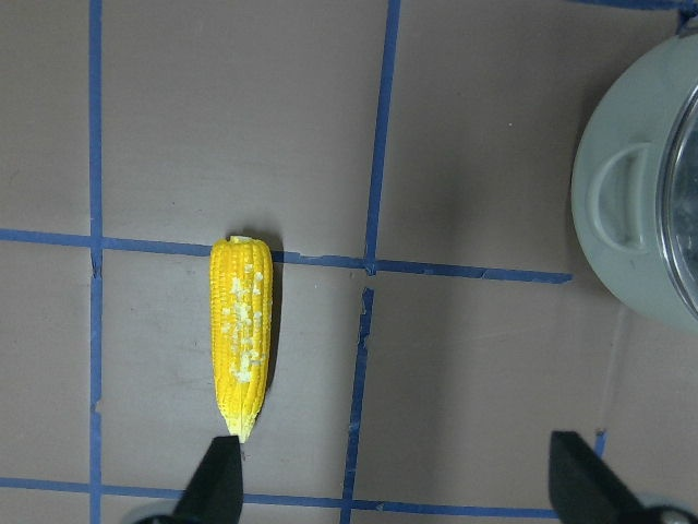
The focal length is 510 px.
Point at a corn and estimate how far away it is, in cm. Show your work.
Position in the image: (241, 259)
Opposite edges: (212, 338), (270, 339)
Size in the image = sqrt((270 - 212)**2 + (339 - 338)**2) = 58 px
Physical size ~ 4.7 cm
Depth = focal length * physical size / size in the image = 510 * 4.7 / 58 = 41.3 cm
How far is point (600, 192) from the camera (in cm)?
34.3
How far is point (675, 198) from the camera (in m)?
0.315
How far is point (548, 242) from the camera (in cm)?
45.1
